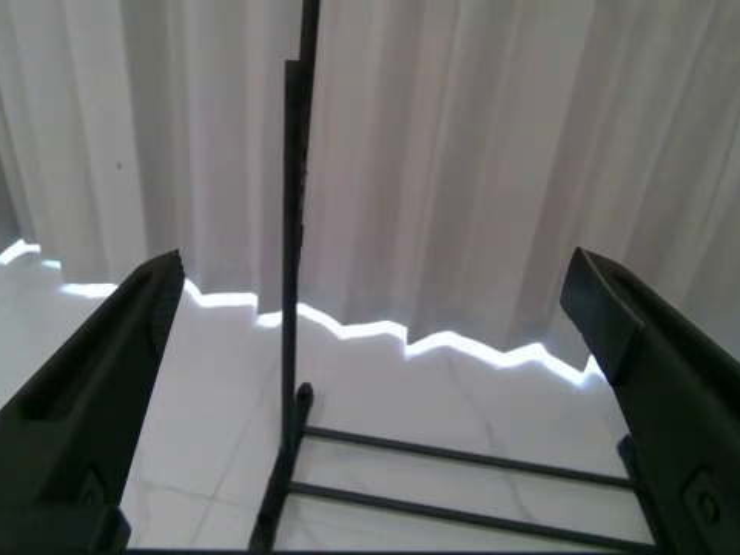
How far is the spot at pixel (336,435) from the spot at pixel (446,73) in m? Tell me briefly.
Answer:
Roughly 0.82 m.
What is the depth value of the spot at pixel (205,329) in m? Tell me briefly.
Answer:
Roughly 1.28 m from the viewpoint.
So how far away from us is the spot at pixel (321,185) in this picture in m? Tell me briefly.
Answer:
Looks like 1.29 m.
Distance of the spot at pixel (350,398) from the lens in m? Answer in a sentence.
Answer:
The camera is 1.14 m from the spot at pixel (350,398).
what's the real distance the spot at pixel (321,185) to the spot at pixel (350,398)
I need it in m. Answer in a sentence.
Answer:
The distance is about 0.54 m.
Distance of the spot at pixel (336,435) from the lens in m? Tell me briefly.
Answer:
1.03 m, roughly.
What distance separates the spot at pixel (725,236) from the spot at pixel (205,329) in m? Tell me briefly.
Answer:
Looks like 1.27 m.
